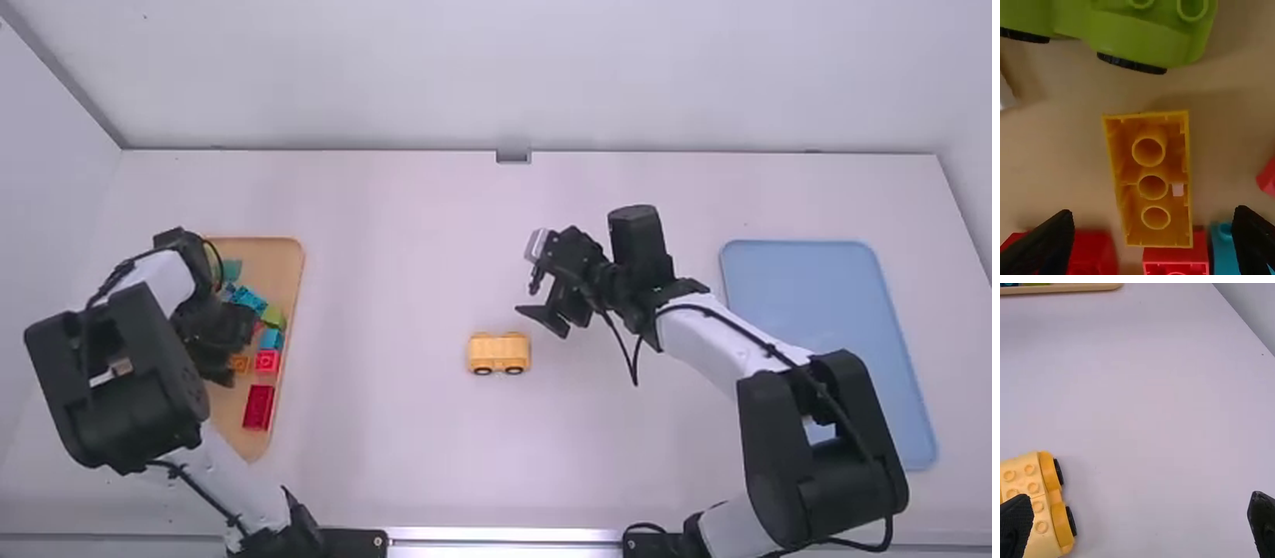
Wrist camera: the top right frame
[INFO] the yellow-orange block at column 1152, row 179 gripper-relative location (inches; positive means right and down and forward): [0.0, -0.5, 0.5]
